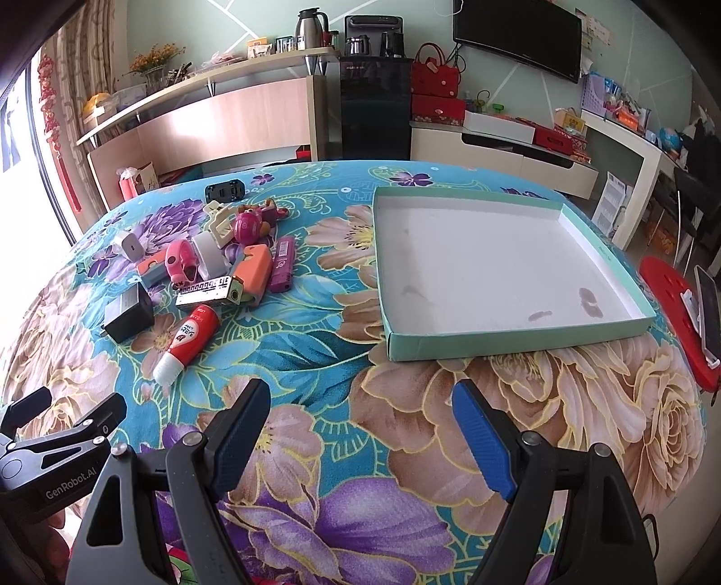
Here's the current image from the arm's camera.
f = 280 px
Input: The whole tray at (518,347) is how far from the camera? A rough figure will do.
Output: ~0.18 meters
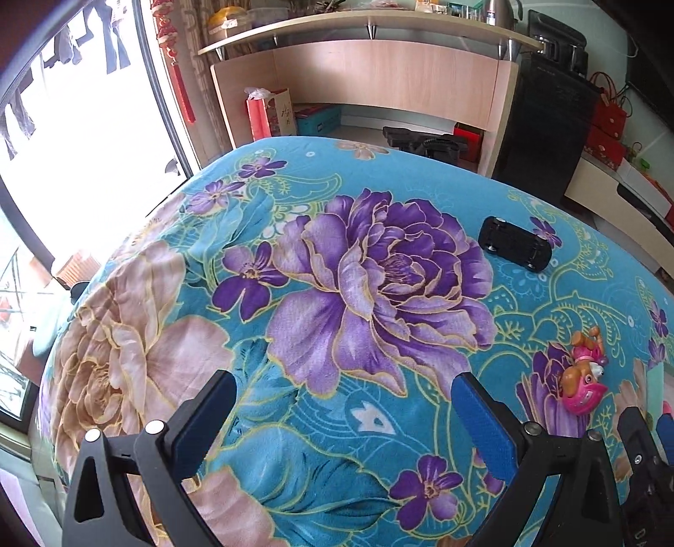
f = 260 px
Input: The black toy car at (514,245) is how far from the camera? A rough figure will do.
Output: ~0.20 meters
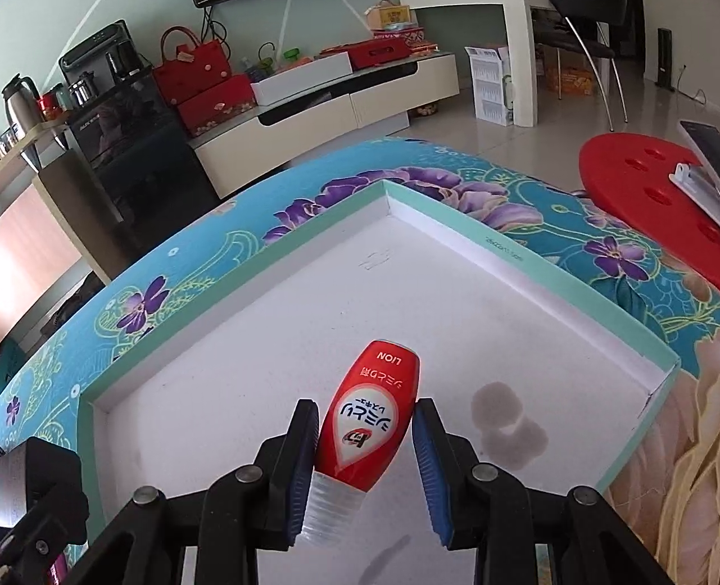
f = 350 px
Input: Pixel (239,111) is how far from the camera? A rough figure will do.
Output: ~1.21 meters
